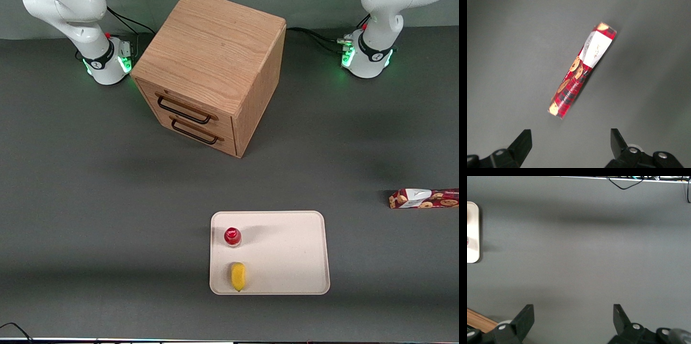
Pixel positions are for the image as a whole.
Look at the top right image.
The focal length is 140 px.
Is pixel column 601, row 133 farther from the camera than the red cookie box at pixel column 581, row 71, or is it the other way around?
Pixel column 601, row 133
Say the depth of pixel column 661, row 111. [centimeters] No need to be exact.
40 centimeters
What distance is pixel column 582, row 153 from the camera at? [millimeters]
436 millimeters
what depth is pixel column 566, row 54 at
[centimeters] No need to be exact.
36 centimeters
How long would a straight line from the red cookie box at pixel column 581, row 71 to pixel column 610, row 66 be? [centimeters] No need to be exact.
10 centimeters
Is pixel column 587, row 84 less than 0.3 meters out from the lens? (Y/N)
N
